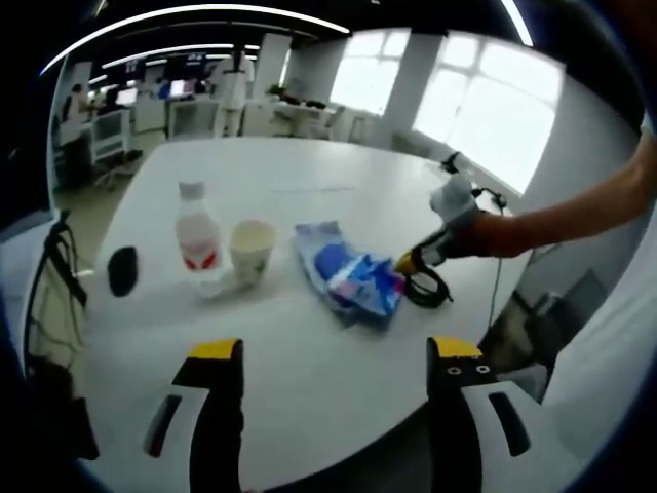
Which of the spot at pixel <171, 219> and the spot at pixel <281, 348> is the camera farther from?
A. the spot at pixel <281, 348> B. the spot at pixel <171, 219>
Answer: B. the spot at pixel <171, 219>
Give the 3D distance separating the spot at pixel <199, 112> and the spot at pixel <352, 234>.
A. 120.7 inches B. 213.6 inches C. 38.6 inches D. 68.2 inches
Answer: D. 68.2 inches
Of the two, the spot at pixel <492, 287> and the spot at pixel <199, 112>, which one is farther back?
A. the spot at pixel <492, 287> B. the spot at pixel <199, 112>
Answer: B. the spot at pixel <199, 112>
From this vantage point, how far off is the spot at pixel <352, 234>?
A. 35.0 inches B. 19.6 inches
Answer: B. 19.6 inches
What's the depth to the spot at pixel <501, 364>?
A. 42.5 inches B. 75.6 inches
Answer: A. 42.5 inches
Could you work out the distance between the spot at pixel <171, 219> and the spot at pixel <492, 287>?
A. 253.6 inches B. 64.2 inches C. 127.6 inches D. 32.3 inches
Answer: D. 32.3 inches
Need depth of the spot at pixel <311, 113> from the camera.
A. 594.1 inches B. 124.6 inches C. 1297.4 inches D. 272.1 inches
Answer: B. 124.6 inches
